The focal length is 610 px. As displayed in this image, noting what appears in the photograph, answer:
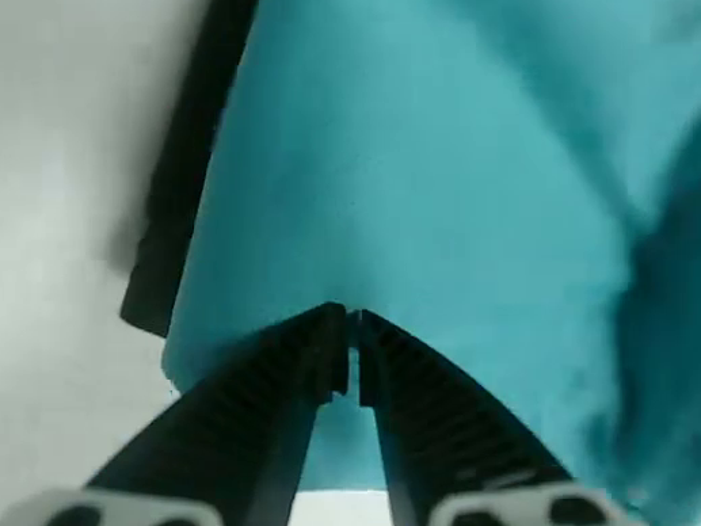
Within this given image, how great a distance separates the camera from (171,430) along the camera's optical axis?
9.7 centimetres

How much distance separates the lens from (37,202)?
7.28 inches

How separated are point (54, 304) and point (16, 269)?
1.5 centimetres

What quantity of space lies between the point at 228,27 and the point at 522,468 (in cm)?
15.2

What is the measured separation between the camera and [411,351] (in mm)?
122

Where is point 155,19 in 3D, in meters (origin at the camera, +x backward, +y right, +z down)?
(-0.183, -0.058, -0.072)

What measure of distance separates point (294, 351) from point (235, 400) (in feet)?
0.06

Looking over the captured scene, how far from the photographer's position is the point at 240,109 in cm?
14.2

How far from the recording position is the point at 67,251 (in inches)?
7.40

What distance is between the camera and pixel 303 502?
0.21 metres

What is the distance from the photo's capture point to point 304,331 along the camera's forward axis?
0.420ft

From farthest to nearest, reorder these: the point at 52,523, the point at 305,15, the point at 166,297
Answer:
the point at 166,297 > the point at 305,15 > the point at 52,523

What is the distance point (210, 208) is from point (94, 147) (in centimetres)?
6.3

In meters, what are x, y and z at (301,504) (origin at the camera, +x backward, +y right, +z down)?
(-0.212, -0.016, 0.082)

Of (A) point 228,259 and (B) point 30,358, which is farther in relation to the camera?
(B) point 30,358

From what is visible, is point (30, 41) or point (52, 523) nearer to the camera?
point (52, 523)

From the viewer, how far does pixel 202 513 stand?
0.257 ft
